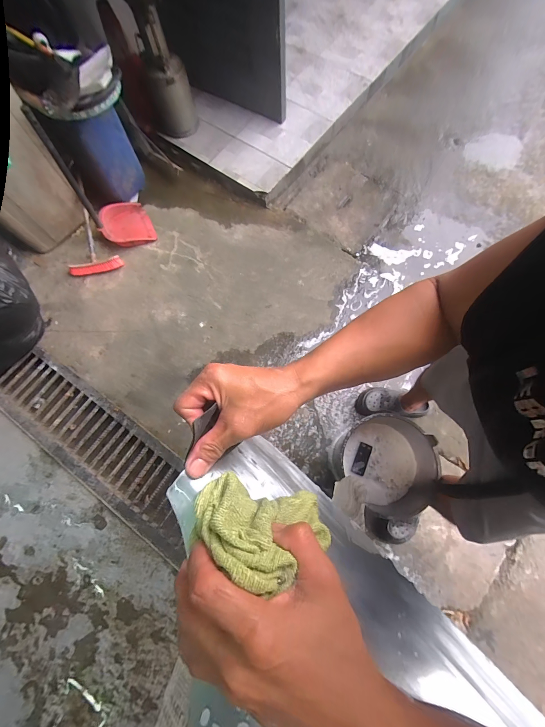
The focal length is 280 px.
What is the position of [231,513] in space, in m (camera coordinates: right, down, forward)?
(-0.031, 0.114, 0.216)

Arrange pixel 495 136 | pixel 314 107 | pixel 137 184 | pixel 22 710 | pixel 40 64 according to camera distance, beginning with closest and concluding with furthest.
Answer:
pixel 22 710 < pixel 40 64 < pixel 137 184 < pixel 314 107 < pixel 495 136

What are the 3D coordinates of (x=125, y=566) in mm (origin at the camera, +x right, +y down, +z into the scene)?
(-555, 767, 1070)

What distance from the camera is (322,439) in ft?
3.87

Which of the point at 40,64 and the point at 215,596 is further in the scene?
the point at 40,64

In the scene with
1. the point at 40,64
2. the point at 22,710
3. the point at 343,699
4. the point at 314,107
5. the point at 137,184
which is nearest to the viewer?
the point at 343,699

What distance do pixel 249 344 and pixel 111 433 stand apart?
0.72m

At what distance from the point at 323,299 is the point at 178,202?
42.30 inches

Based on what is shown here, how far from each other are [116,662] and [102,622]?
13.5cm

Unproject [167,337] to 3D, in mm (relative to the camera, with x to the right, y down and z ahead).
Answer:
(-498, -125, 1338)

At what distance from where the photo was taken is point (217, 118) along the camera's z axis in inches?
66.65

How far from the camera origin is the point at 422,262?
5.003 feet

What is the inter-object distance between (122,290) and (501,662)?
82.49 inches

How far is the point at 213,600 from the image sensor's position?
0.580 ft

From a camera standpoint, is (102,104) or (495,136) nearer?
(102,104)

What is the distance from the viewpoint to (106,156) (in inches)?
53.71

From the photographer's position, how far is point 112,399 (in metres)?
1.25

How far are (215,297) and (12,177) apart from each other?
0.96m

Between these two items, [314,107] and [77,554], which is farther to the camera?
[314,107]

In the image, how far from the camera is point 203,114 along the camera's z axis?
5.541 ft

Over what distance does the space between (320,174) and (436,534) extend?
192.2cm

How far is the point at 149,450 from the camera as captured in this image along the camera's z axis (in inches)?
48.33

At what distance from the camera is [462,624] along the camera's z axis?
3.284ft
